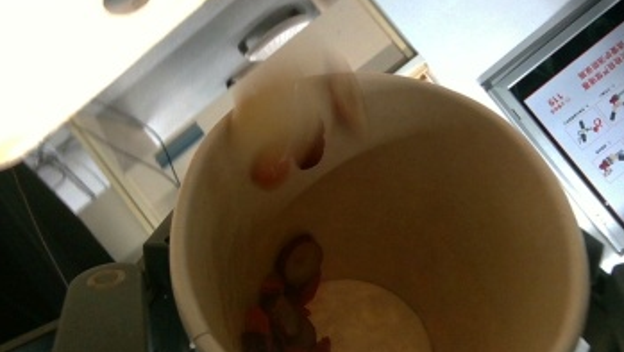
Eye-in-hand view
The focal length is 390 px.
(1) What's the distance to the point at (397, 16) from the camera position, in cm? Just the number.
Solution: 142.4
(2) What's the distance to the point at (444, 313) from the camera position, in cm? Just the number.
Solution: 13.3
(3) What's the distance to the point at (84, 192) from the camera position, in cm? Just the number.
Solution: 178.2
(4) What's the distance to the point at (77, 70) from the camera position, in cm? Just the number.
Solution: 38.4
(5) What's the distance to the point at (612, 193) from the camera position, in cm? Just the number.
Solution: 132.8
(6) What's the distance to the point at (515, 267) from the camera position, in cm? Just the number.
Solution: 8.7
